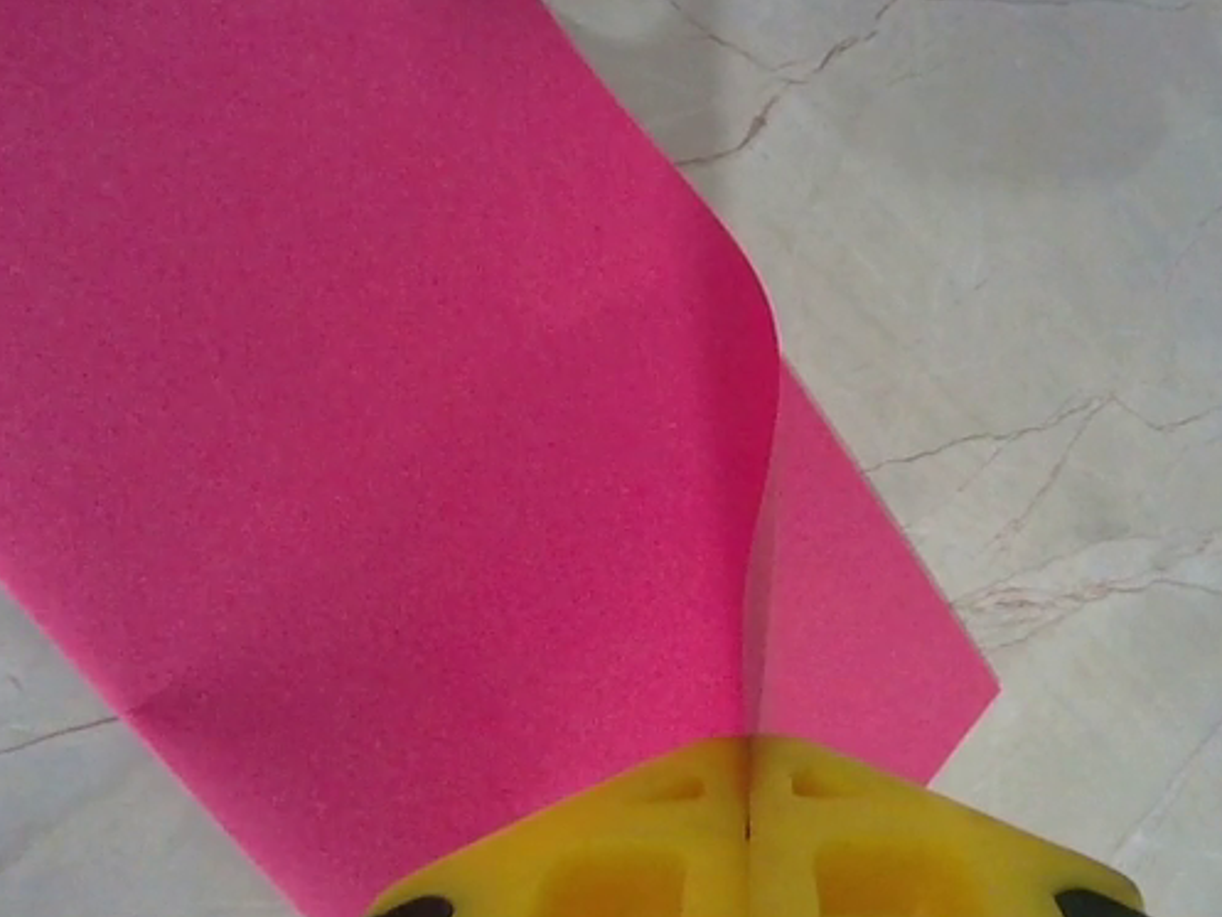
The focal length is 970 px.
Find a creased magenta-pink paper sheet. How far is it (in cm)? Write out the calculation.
Location: (399, 453)
Edge pixels: (38, 616), (654, 151)
Size in pixels = sqrt((654 - 38)^2 + (616 - 151)^2) = 772 px
Real size: about 9.6 cm
Distance from the camera = focal length * real size / size in pixels = 970 * 9.6 / 772 = 12.1 cm
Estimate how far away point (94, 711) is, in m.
0.10
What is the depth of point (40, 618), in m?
0.10
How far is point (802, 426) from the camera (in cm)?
15.1
